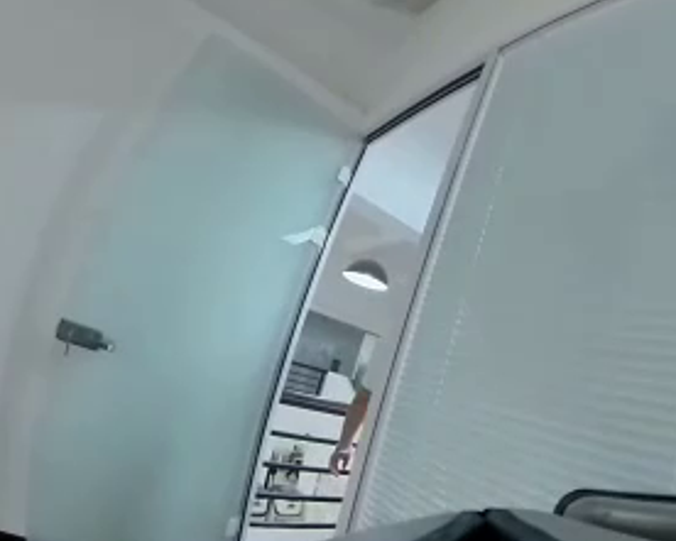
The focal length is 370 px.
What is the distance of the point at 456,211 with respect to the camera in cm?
93.6

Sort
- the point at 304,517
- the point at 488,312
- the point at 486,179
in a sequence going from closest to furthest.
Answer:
the point at 488,312, the point at 486,179, the point at 304,517

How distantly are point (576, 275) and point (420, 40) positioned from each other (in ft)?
6.401

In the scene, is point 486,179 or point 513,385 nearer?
point 513,385

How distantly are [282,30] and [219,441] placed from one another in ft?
6.418

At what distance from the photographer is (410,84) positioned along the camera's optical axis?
1713mm

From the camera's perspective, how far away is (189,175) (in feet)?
5.268

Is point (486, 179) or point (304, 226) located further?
point (304, 226)

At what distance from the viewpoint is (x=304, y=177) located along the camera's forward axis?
1.840m

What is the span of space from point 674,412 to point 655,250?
0.258 meters

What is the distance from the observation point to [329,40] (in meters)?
1.996

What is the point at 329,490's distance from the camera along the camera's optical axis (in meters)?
2.038

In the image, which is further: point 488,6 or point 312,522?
point 312,522

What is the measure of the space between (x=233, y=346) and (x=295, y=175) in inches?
32.00

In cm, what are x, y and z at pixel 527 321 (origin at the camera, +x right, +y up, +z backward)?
(33.2, -8.7, -59.3)

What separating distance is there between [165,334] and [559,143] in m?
1.508

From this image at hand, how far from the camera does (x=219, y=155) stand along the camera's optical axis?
65.65 inches

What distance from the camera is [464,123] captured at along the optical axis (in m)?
1.087

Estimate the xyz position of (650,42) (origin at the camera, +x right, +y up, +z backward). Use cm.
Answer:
(64.0, 57.1, -59.3)

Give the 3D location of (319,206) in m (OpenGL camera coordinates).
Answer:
(-0.092, 0.305, -1.866)

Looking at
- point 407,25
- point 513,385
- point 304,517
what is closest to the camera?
point 513,385

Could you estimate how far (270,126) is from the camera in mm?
1773

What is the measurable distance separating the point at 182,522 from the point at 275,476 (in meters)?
0.601
